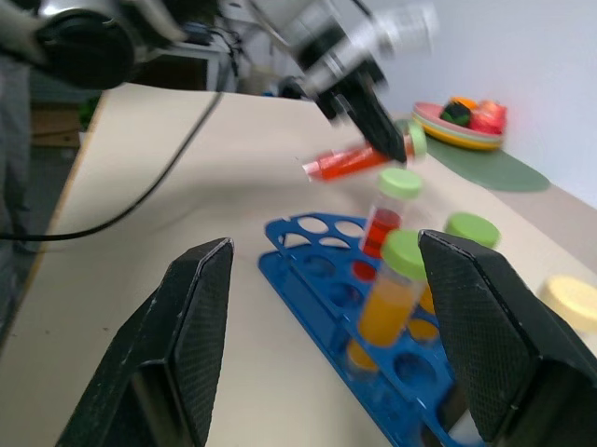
**Question:** Looking at this photo, what's the depth of the surface at (x=343, y=338)?
**Answer:** I'd estimate 0.263 m.

**Question:** How much distance separates the camera from the surface at (x=514, y=404)?
**Answer:** The surface at (x=514, y=404) sits about 0.062 m away.

**Question:** From this vantage point, how far off is the surface at (x=100, y=170)?
**Answer:** Somewhere near 0.429 m.

**Question:** I want to know how far the surface at (x=73, y=192) is from the surface at (x=433, y=429).
**Answer:** It comes to 0.390 m.

